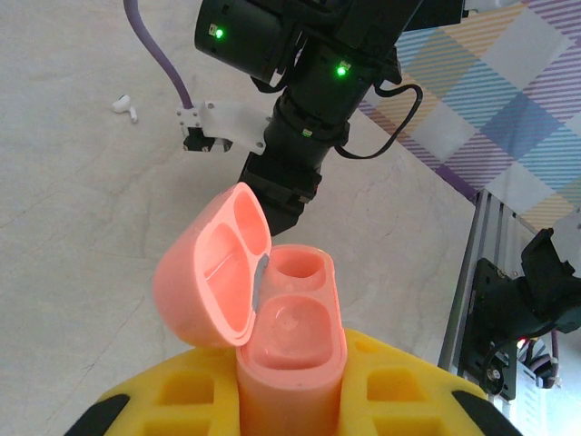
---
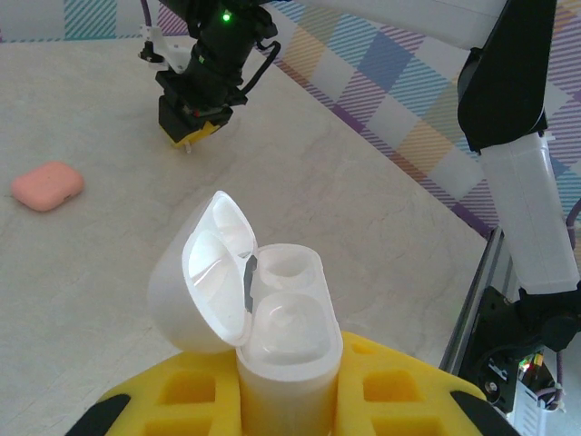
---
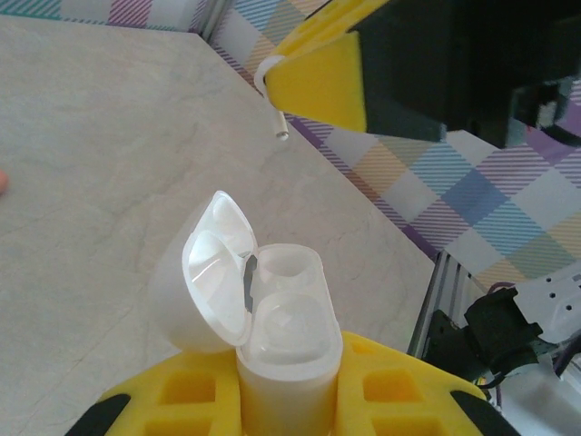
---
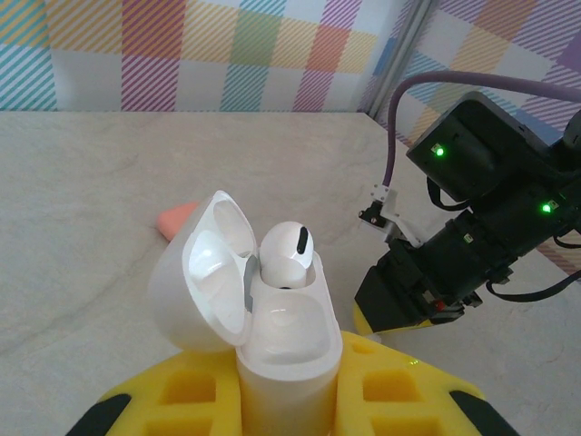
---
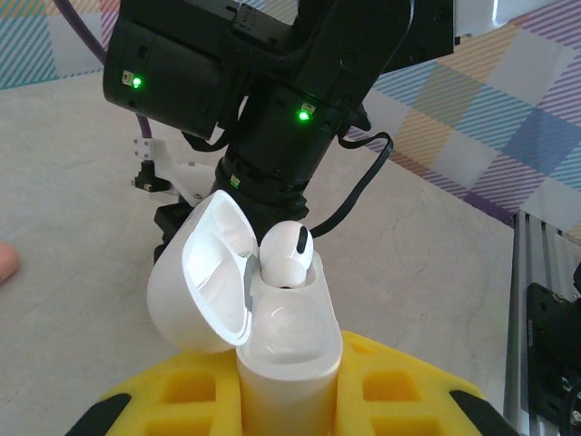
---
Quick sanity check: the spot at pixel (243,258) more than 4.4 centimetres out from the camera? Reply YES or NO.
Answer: YES
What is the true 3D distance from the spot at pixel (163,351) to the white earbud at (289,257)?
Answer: 23.8 centimetres
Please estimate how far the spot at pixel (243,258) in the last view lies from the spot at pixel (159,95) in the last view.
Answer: 12.6 centimetres
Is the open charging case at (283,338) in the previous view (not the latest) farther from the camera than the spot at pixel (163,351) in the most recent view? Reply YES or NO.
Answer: NO
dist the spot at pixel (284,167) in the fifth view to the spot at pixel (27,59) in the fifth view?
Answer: 51.9 centimetres
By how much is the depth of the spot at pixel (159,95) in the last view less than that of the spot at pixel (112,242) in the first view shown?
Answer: 12.7 centimetres
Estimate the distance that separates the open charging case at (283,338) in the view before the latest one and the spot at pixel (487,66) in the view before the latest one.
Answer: 82.4 centimetres
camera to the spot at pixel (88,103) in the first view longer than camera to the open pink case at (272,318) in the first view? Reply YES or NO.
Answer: YES
